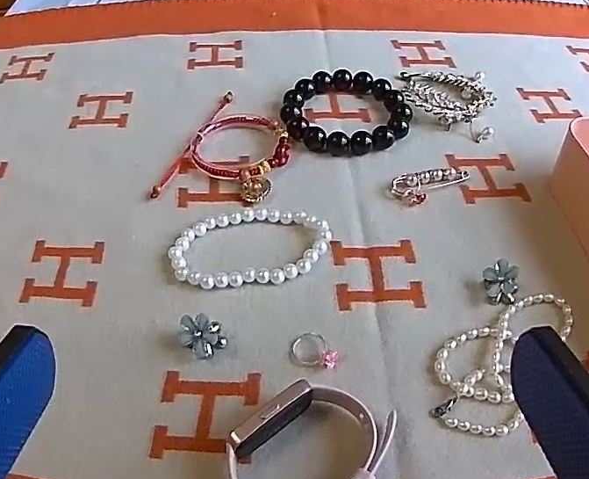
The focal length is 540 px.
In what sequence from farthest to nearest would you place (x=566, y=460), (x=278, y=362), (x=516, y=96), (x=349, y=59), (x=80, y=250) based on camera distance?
(x=349, y=59) → (x=516, y=96) → (x=80, y=250) → (x=278, y=362) → (x=566, y=460)

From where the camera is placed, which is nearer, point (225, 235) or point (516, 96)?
point (225, 235)

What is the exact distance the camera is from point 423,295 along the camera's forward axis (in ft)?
0.908

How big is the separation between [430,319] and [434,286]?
2.1 cm

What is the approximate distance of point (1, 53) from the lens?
1.443 feet

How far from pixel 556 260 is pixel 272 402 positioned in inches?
7.19

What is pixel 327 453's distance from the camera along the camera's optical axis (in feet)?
0.738

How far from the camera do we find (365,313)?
270 millimetres

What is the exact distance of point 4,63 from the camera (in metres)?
0.426

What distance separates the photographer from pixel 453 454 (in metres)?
0.222

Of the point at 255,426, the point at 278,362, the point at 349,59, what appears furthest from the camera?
the point at 349,59

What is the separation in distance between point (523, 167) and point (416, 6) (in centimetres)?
23.1

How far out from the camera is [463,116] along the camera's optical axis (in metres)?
0.366

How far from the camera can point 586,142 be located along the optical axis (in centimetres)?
31.3

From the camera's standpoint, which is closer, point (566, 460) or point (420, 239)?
point (566, 460)

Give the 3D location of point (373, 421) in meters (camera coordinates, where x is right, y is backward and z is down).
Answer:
(0.034, -0.224, 0.079)

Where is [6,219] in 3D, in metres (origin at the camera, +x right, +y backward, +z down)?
(-0.183, -0.309, -0.009)

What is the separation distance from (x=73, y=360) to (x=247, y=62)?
27.2cm

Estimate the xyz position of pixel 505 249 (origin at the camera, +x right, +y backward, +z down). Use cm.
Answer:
(12.1, -29.5, 0.8)

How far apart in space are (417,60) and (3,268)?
0.345 metres

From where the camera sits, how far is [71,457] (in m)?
0.220

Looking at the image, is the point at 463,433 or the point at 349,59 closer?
the point at 463,433

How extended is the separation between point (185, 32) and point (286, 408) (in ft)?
1.163
